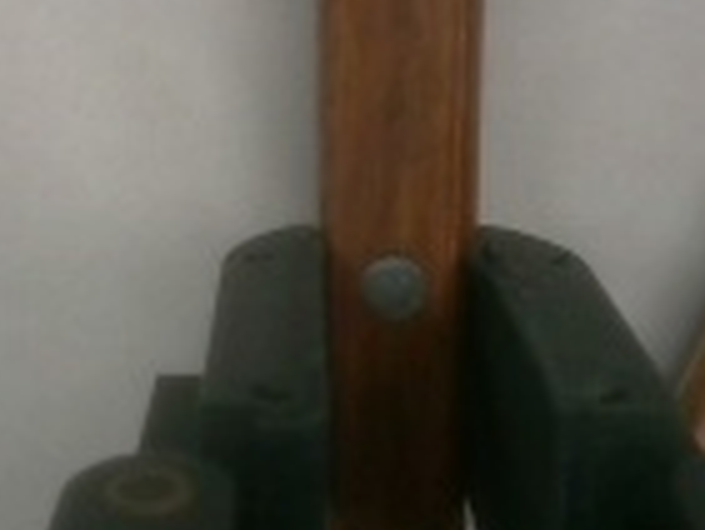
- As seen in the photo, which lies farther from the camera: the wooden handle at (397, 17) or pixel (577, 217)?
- For the wooden handle at (397, 17) versus pixel (577, 217), the deeper object is pixel (577, 217).
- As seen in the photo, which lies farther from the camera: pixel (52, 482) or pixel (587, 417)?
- For pixel (52, 482) versus pixel (587, 417), the deeper object is pixel (52, 482).
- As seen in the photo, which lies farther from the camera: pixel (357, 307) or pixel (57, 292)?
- For pixel (357, 307) versus pixel (57, 292), the deeper object is pixel (57, 292).
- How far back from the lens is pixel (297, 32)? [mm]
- By my estimate, pixel (297, 32) is 119 mm from the camera.
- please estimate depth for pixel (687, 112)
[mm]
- In camera coordinates, pixel (687, 112) has a depth of 123 mm.
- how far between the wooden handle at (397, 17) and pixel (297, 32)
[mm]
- A string stretched from the wooden handle at (397, 17) to pixel (297, 32) would measure 37 mm.
